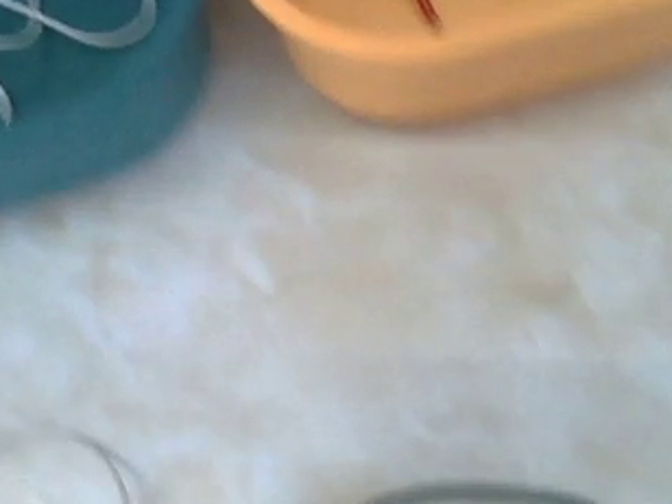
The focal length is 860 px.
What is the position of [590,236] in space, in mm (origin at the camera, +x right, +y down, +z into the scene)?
(71, -4, 254)

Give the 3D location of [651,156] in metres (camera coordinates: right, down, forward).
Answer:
(0.090, -0.027, 0.260)

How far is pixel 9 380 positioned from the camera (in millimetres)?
252

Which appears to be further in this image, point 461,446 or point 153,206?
point 153,206

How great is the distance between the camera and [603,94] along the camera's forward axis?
0.874 ft

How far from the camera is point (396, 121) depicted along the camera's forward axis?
0.262 metres

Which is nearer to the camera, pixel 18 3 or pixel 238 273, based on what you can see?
pixel 238 273

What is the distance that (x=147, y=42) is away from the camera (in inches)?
8.14

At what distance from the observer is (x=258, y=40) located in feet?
0.916

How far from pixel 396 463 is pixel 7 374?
0.119m

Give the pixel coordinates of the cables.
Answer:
[468,496]

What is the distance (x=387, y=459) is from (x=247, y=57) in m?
0.133

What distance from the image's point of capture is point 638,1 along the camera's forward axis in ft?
0.661

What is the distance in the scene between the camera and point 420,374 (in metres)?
0.246

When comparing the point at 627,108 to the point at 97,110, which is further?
the point at 627,108

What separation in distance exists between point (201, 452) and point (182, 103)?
10.1 centimetres

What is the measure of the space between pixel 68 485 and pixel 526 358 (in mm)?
136

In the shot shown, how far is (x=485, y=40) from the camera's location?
0.201m
